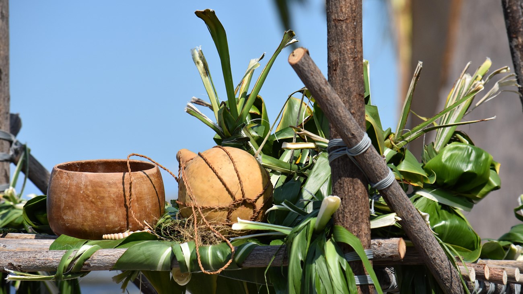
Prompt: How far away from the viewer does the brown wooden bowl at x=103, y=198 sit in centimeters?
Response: about 133 centimetres

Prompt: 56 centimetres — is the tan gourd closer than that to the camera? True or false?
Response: false

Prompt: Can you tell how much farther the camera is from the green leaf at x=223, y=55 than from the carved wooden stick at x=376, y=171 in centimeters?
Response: about 22 centimetres

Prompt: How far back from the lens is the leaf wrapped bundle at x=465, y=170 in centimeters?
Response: about 137 centimetres

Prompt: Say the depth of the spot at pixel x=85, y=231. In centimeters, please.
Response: about 134 centimetres

